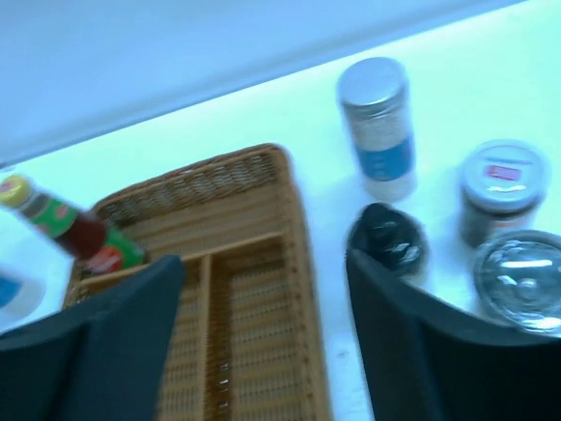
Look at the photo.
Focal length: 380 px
Which one is more distant from the lens: point <95, 365> or point <193, 336>?
A. point <95, 365> B. point <193, 336>
B.
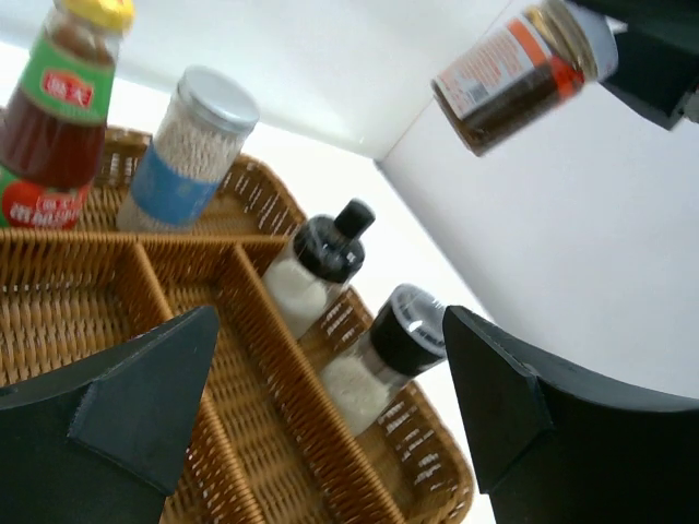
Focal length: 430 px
Which one is more distant from the lens: point <572, 268> or point <426, 127>?
A. point <572, 268> B. point <426, 127>
B.
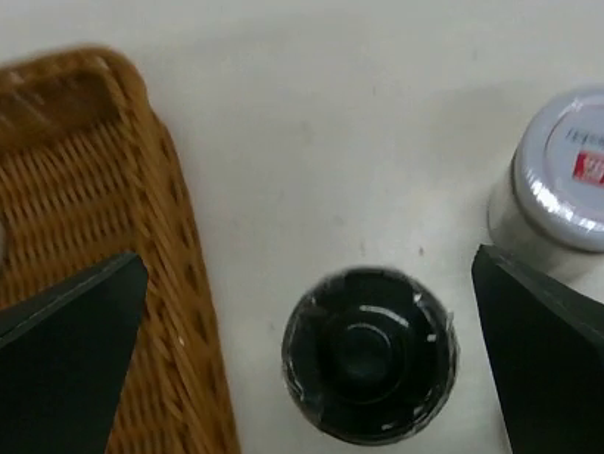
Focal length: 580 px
Which one is more distant from the lens: point <130, 270> or point <562, 3>?
A. point <562, 3> B. point <130, 270>
A.
